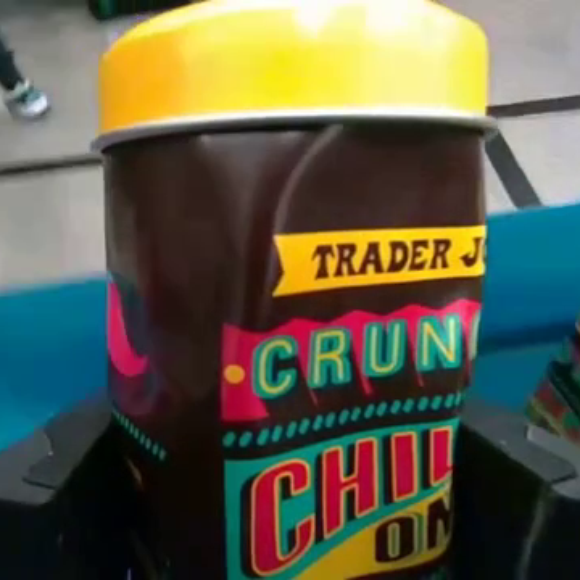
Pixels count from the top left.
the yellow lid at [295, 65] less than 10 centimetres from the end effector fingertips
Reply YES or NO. YES
